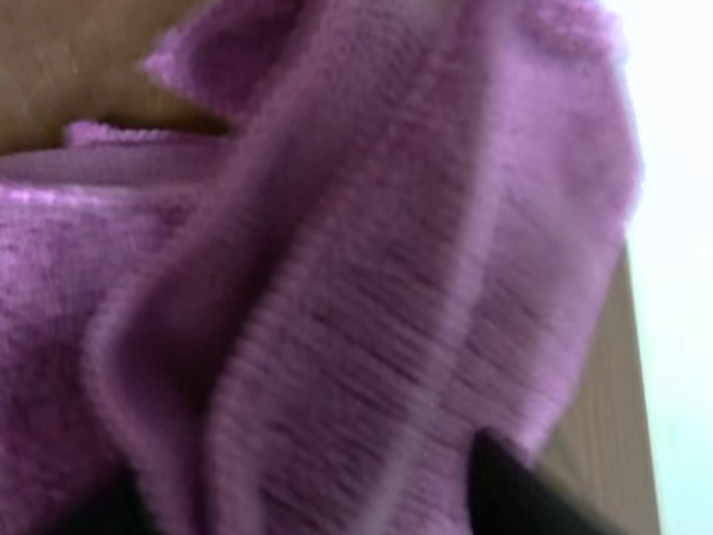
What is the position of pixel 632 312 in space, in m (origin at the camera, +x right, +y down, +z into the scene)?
(0.140, 0.023, 0.278)

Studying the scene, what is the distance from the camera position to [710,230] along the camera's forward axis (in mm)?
253

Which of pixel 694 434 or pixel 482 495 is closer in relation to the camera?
pixel 482 495

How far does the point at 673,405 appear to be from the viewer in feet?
1.041

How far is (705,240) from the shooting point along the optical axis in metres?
0.256

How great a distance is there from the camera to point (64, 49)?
0.307 feet

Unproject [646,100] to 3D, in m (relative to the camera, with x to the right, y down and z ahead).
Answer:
(0.125, -0.072, 0.235)

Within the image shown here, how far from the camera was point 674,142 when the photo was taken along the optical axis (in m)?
0.240

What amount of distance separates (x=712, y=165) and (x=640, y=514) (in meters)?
0.222

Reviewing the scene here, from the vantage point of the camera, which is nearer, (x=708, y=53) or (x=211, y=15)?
(x=211, y=15)

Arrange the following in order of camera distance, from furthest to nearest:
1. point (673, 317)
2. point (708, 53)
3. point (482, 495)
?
1. point (673, 317)
2. point (708, 53)
3. point (482, 495)

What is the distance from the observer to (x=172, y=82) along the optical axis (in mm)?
107

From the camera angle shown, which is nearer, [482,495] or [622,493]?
[482,495]

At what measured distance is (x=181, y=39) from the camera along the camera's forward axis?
10.6 cm

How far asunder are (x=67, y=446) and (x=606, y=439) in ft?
0.877

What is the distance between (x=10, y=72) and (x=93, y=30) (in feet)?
0.056

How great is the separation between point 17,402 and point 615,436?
29.0 centimetres

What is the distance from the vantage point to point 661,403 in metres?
0.320

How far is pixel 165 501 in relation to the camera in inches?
2.85

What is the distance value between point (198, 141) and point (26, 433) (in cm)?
6.6

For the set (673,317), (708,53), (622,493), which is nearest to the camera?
(708,53)

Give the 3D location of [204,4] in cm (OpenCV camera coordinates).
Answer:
(-3.2, -5.5, 10.8)

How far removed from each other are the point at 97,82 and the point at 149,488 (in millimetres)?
75
